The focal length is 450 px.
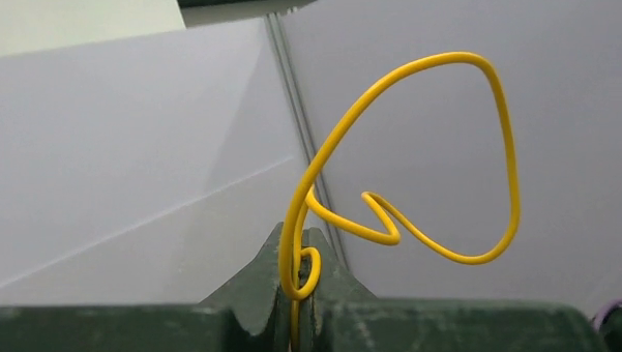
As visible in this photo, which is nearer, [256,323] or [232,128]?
[256,323]

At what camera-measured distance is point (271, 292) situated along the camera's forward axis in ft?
0.29

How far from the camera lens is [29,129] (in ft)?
2.35

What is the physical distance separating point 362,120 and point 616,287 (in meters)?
0.61

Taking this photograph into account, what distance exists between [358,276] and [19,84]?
3.027 feet

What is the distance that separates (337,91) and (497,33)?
1.272ft

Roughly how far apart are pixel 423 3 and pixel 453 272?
1.968 feet

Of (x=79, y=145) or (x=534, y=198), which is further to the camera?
(x=534, y=198)

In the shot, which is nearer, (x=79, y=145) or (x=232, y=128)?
(x=79, y=145)

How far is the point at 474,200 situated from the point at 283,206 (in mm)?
452

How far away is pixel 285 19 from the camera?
3.649ft

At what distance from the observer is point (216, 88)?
990 mm

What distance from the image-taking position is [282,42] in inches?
44.60

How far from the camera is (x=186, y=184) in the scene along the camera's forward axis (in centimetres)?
92.8

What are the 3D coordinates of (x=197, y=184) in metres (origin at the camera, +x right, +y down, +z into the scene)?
(-0.242, 0.019, 0.947)

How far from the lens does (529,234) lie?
906 millimetres

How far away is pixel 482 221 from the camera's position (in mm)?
960

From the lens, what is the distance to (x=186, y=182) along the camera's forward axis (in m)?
0.93

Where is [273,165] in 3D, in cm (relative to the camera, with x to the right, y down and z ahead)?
(-9.3, -2.7, 110.8)

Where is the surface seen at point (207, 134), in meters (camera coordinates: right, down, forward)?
(-0.225, -0.091, 0.969)

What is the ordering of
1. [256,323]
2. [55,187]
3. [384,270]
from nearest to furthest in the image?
[256,323], [55,187], [384,270]

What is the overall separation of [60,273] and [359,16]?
0.78 metres

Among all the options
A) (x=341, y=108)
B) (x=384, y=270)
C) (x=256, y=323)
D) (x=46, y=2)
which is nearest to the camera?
(x=256, y=323)
